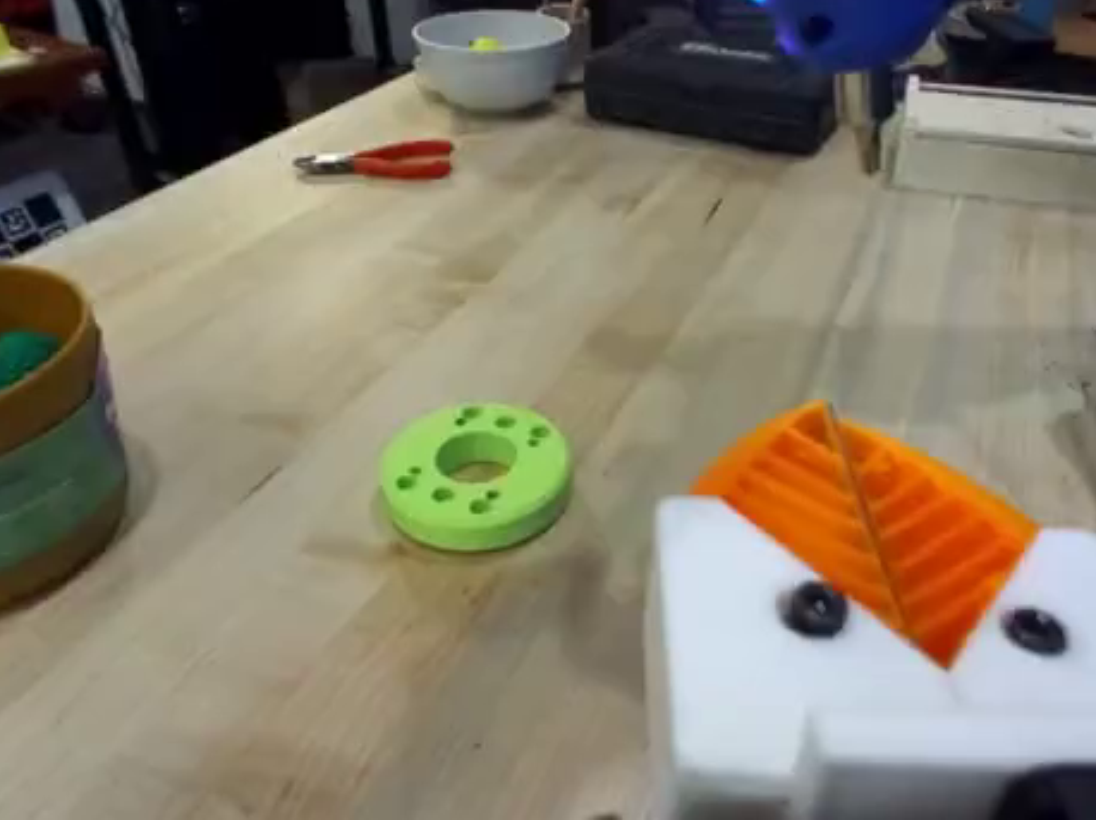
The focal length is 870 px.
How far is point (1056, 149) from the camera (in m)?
0.680
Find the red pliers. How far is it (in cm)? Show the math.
Position in the image: (412, 161)
Edges: (297, 158), (448, 158)
Size in pixels = 448 - 297 = 151 px
Physical size ~ 12.6 cm
Depth = focal length * physical size / size in pixels = 870 * 12.6 / 151 = 72.6 cm
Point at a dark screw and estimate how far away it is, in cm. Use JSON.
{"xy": [805, 608], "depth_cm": 12.7}
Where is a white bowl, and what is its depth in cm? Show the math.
Position in the image: (503, 80)
Edges: (417, 60), (563, 60)
Size in pixels = 563 - 417 = 146 px
Physical size ~ 13.7 cm
Depth = focal length * physical size / size in pixels = 870 * 13.7 / 146 = 81.6 cm
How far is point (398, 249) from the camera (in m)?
0.625
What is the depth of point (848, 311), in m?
0.561
